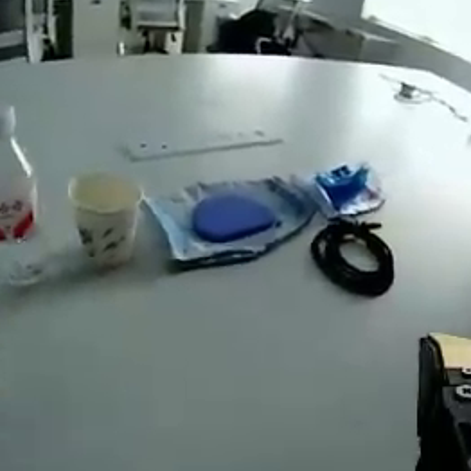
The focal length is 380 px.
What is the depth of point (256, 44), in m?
2.62
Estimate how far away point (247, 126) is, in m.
0.73
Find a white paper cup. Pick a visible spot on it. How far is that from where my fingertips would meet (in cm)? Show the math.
Where the fingertips would meet: pixel (184, 328), depth ≈ 12.4 cm
White paper cup: pixel (105, 198), depth ≈ 38.8 cm
Ahead = object depth − fingertip depth = 38.8 − 12.4 = 26.4 cm
Right of the fingertips ≈ -8.8 cm
Down from the fingertips ≈ -3.3 cm
Distance = √(ahead² + right² + down²) = √(26.4² + (-8.8)² + (-3.3)²) = 28.0 cm
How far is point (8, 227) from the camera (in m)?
0.30
